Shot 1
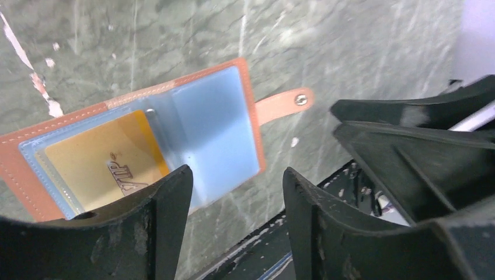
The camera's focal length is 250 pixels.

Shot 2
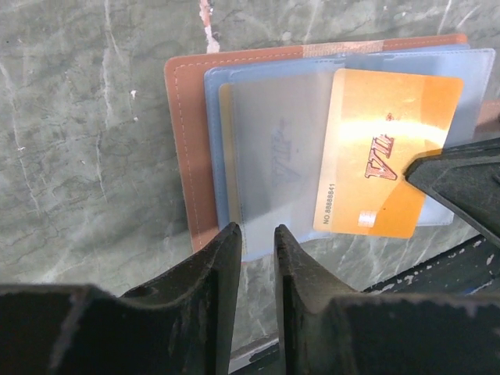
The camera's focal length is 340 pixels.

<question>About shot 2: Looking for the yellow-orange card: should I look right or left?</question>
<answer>right</answer>
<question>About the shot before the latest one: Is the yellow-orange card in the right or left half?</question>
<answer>left</answer>
